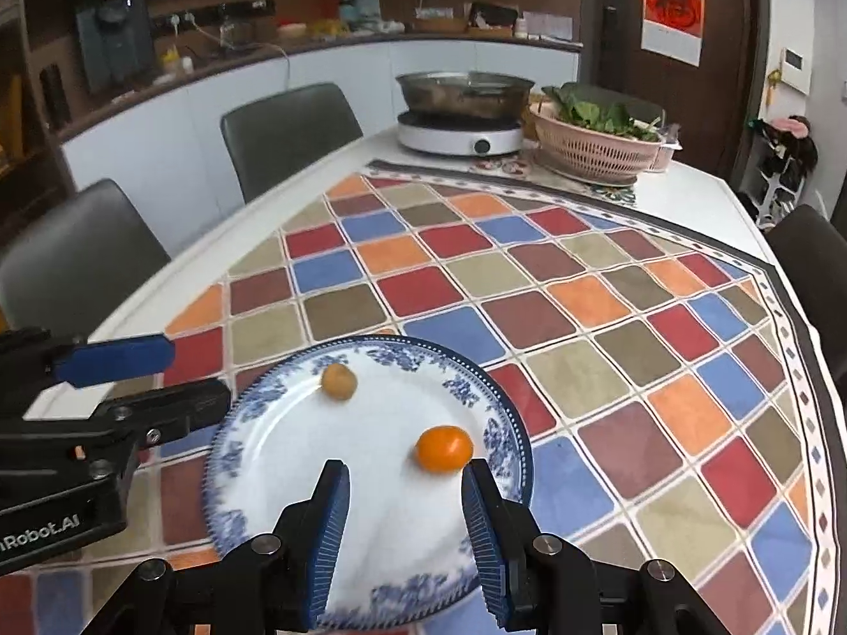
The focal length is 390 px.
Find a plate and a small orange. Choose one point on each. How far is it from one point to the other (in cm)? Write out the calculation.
Plate: at (404, 563), depth: about 20.5 cm
Small orange: at (443, 448), depth: about 23.0 cm
Difference across the image: about 6.8 cm
Depth difference = 23.0 - 20.5 = 2.5 cm
Total distance = sqrt(difference across the image^2 + depth difference^2) = sqrt(6.8^2 + 2.5^2) = 7.2 cm
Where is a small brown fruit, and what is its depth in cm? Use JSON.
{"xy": [337, 379], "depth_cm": 28.1}
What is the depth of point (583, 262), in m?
0.401
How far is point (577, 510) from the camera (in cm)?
22.1
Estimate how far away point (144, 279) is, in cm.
68.6
